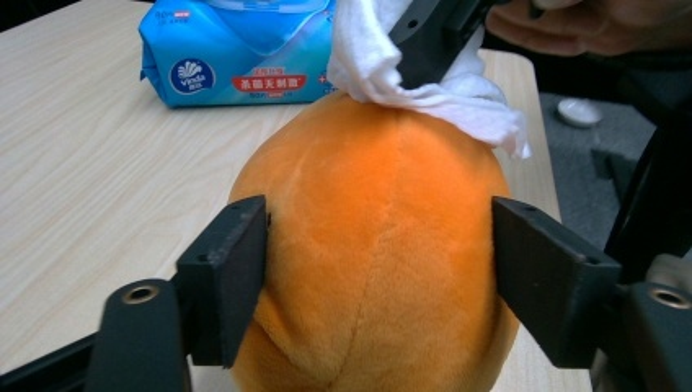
nearer item, the surface at (208, 118) vs the surface at (560, 169) - the surface at (208, 118)
point-to-point distance the surface at (472, 133)–the surface at (208, 118) - 25.3 cm
relative depth the surface at (196, 187) wrt the surface at (178, 278) - 18.2 cm
